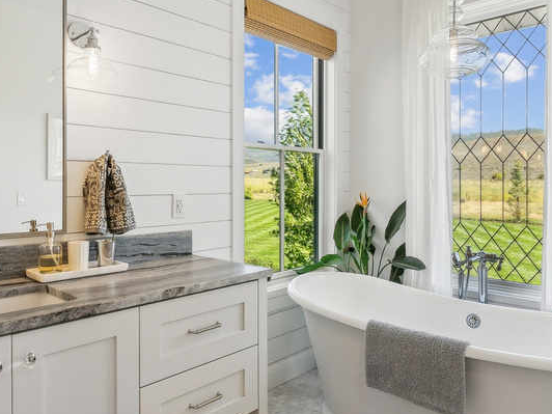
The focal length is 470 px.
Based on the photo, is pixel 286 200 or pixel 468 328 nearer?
pixel 468 328

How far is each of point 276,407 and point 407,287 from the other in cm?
99

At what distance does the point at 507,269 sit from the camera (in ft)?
9.20

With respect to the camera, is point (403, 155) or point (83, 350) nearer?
point (83, 350)

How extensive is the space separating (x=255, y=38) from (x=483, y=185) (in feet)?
5.56

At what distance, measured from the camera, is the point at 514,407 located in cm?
174

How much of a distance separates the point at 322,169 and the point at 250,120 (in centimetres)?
68

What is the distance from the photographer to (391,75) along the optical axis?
3.14 metres

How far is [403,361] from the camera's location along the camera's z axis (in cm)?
196

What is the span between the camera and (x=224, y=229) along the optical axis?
100 inches

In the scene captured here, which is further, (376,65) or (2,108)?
(376,65)

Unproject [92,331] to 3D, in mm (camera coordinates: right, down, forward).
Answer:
(-540, 366, 1411)

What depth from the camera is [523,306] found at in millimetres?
2707

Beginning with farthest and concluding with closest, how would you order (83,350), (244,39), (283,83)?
(283,83)
(244,39)
(83,350)

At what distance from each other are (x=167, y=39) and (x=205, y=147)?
0.56 m

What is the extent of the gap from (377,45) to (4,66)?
7.66 feet

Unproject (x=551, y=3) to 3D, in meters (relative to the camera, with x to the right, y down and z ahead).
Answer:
(1.42, -1.05, 2.36)

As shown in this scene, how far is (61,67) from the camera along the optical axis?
6.15ft

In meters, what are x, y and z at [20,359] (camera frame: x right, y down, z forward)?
(-0.68, 0.40, 1.27)

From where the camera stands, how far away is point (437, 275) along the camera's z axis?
283cm

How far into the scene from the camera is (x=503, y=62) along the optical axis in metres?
2.79

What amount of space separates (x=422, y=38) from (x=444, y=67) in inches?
30.8

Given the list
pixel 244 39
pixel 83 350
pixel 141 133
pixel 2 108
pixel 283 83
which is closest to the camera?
pixel 83 350
